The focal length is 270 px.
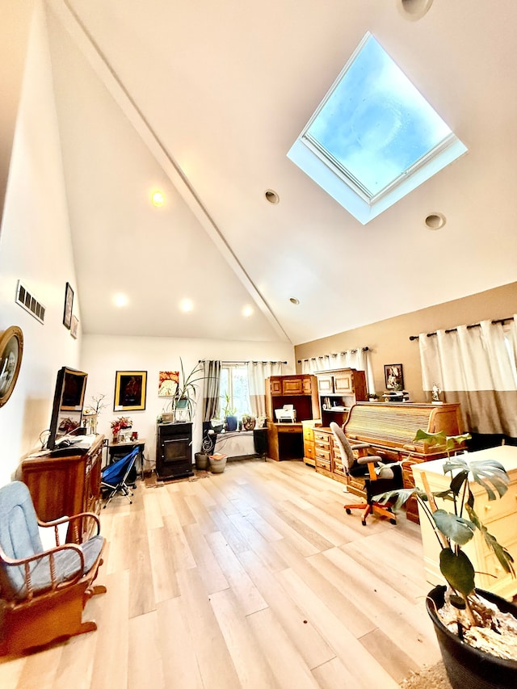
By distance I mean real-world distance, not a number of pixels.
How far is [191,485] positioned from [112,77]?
5363 millimetres

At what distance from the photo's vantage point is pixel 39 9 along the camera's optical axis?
2.02 m

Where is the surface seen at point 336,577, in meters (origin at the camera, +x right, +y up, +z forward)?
(0.62, -1.85, 2.13)

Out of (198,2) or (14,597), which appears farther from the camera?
(198,2)

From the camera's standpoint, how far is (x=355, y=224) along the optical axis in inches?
125

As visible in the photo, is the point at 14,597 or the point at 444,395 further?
the point at 444,395

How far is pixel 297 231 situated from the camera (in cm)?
367

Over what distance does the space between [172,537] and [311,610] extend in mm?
1655

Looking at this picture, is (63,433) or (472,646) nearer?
(472,646)

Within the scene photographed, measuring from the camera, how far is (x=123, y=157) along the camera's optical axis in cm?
337

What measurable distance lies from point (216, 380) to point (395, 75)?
206 inches

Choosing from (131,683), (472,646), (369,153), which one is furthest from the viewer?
(369,153)

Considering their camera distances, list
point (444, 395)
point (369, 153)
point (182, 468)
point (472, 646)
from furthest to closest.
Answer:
point (182, 468)
point (444, 395)
point (369, 153)
point (472, 646)

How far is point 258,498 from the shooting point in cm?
377

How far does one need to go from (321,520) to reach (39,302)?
3.71 meters

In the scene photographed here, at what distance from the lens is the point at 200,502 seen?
374cm

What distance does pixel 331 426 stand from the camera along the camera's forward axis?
336cm

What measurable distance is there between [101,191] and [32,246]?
1772 millimetres

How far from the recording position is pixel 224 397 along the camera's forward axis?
6.10 metres

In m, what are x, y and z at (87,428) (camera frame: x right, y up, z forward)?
(-2.46, -1.21, 3.86)

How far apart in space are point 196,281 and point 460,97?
416 centimetres

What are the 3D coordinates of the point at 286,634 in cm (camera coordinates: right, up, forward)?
(17, -178, 165)

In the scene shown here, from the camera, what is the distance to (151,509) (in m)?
3.59
